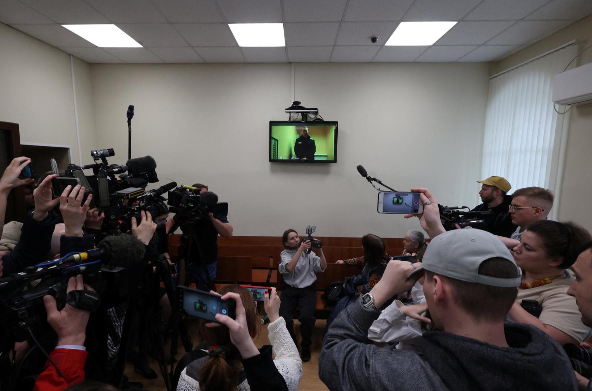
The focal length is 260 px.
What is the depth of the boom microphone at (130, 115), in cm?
194.2
